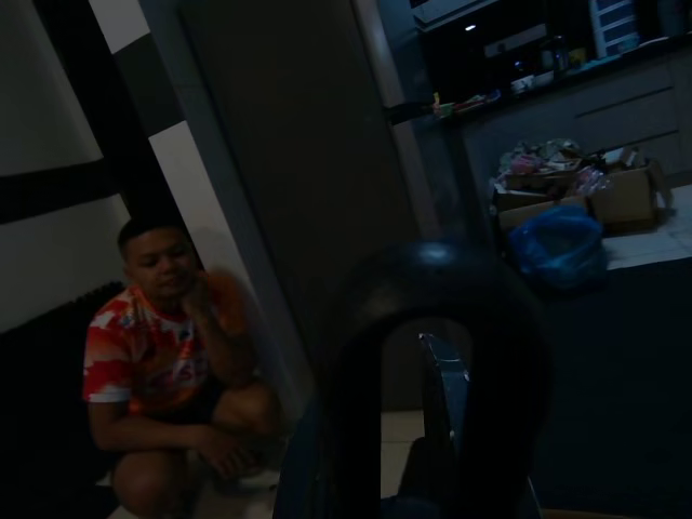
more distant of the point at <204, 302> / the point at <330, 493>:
the point at <204, 302>
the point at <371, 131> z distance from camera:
110.9 centimeters
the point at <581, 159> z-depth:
206.5 centimeters
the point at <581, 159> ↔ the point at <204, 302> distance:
184.4 centimeters
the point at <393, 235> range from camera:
118.5 centimeters
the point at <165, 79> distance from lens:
115.3 centimeters
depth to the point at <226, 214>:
124.0 centimeters
